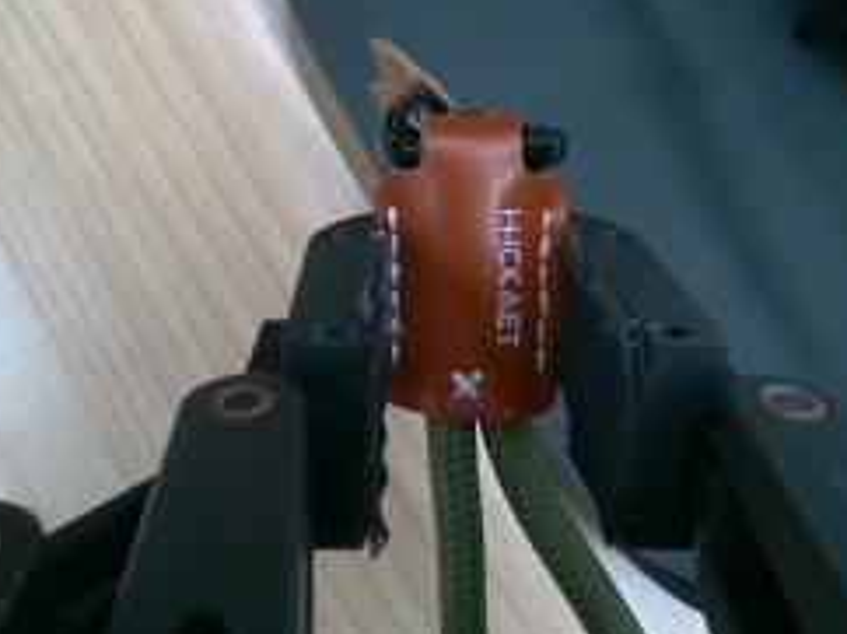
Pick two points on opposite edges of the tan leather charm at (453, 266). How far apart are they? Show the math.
Physical size ≈ 2.0 cm
Edges: (386, 266), (558, 266)
Apparent size = 558 − 386 = 172 px
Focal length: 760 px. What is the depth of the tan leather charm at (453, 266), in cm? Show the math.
Distance = focal length × physical size ÷ apparent size = 760 × 2.0 ÷ 172 = 8.8 cm
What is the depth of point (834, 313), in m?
0.23
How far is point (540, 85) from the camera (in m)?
0.23
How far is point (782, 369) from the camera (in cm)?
22.4
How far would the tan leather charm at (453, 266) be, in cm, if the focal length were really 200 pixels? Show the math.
Distance = focal length × physical size ÷ apparent size = 200 × 2.0 ÷ 172 = 2.3 cm
